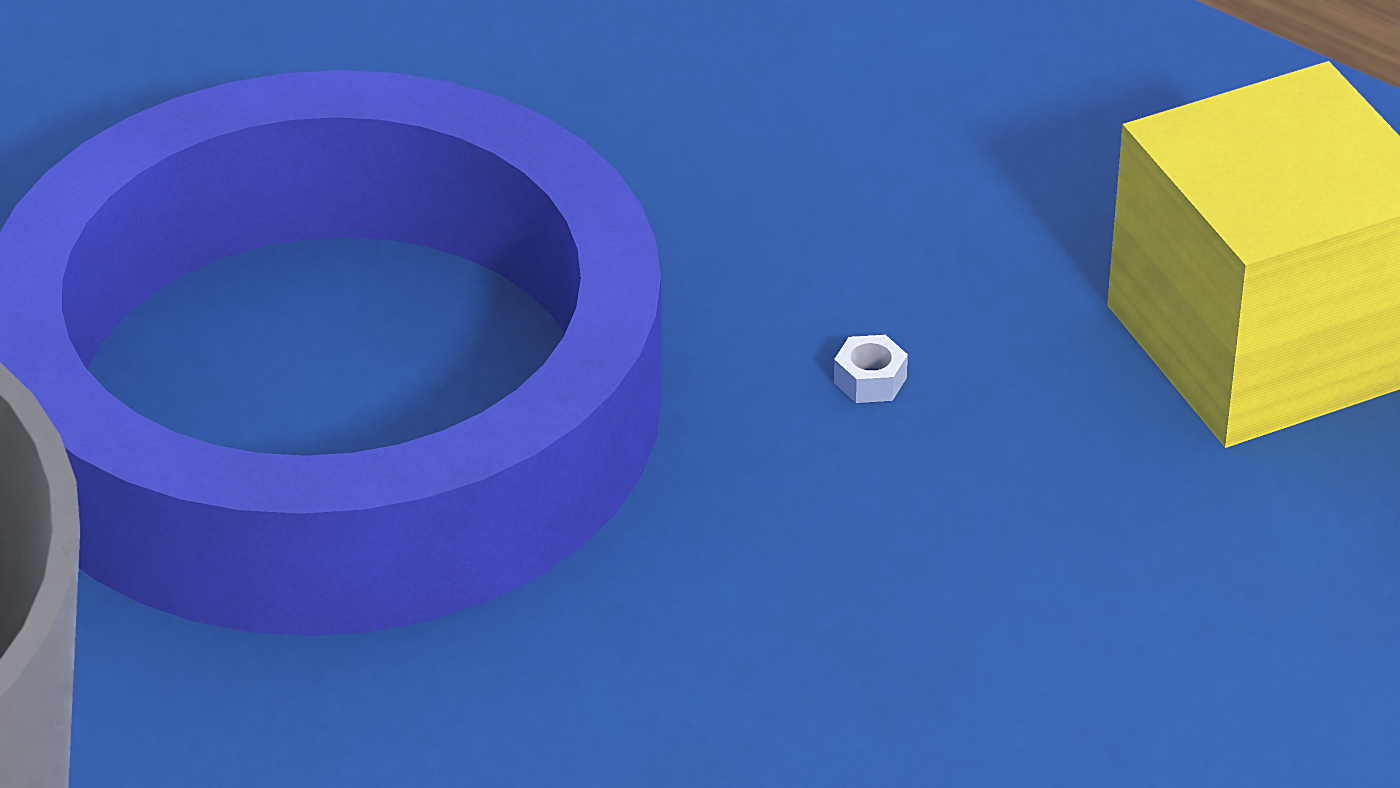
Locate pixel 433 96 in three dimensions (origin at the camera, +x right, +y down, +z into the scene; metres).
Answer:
(-0.041, -0.046, 0.670)

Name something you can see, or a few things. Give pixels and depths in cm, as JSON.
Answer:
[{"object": "nut", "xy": [874, 358], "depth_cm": 65.8}]

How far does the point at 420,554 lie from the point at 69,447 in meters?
0.05

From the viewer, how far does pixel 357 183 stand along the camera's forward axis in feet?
2.21

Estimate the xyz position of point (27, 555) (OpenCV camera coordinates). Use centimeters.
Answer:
(-7.7, 1.9, 50.0)

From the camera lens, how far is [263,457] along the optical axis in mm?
609

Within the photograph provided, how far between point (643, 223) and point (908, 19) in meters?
0.10

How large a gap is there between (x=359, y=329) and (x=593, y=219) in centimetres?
4.4

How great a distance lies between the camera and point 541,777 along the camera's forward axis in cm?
59.7

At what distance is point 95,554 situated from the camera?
0.62 m

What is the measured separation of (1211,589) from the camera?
624 mm

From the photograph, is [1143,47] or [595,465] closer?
[595,465]

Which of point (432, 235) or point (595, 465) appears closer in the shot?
point (595, 465)

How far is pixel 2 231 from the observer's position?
2.119 feet

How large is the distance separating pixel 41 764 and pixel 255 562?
5.11 inches

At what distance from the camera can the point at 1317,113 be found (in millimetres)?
648

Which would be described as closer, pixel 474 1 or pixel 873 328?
pixel 873 328

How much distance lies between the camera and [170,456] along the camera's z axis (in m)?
0.61
